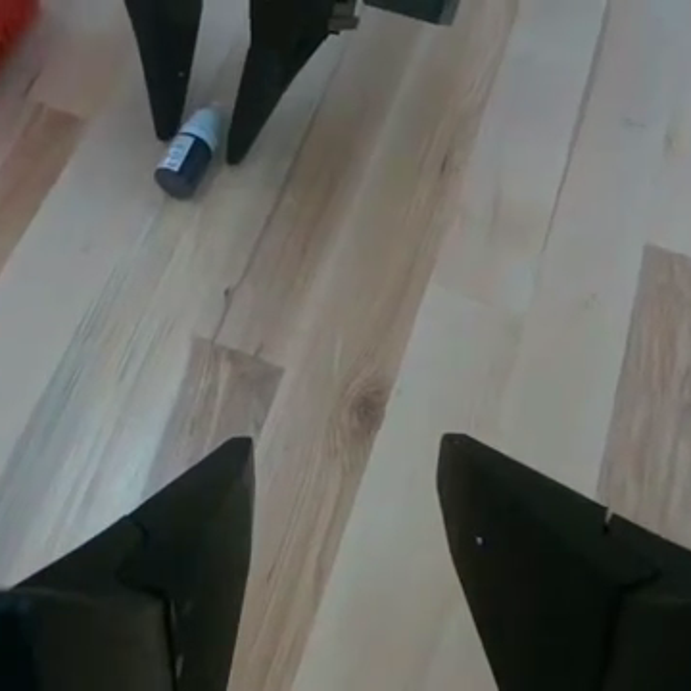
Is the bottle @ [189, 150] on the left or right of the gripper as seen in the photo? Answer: Going by the photo, left.
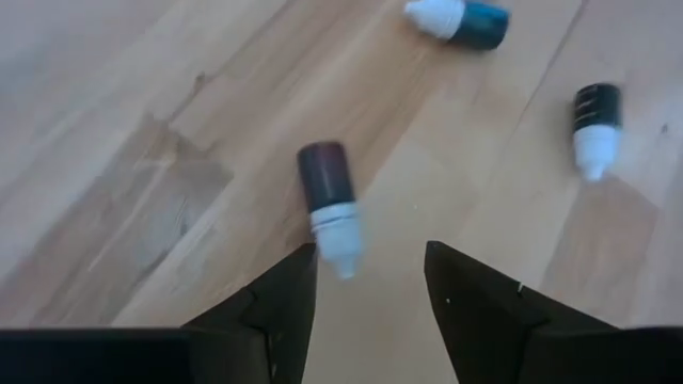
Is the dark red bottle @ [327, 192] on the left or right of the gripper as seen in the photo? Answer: Going by the photo, left.
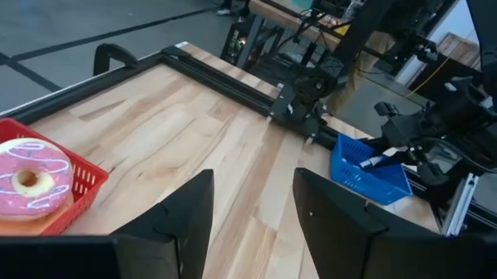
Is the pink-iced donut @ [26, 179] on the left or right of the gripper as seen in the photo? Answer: Going by the photo, left.
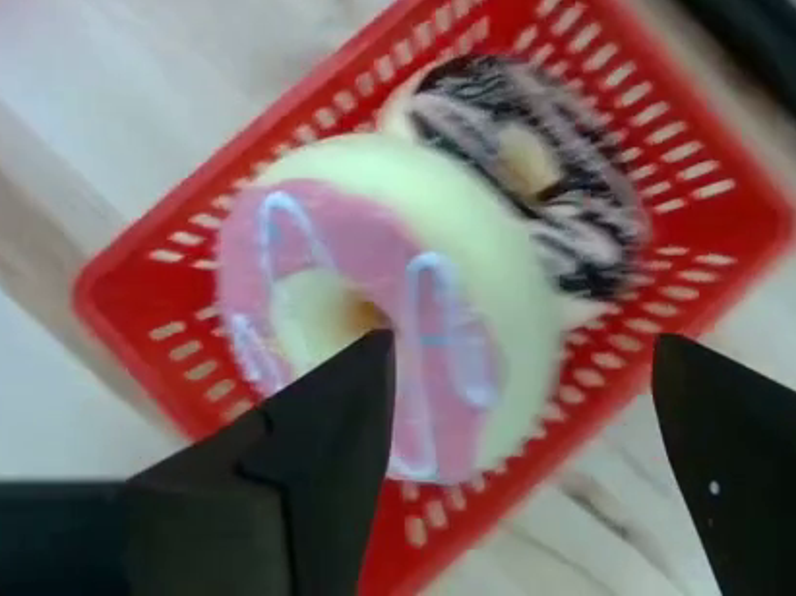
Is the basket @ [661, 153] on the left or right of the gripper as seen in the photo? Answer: Going by the photo, right.
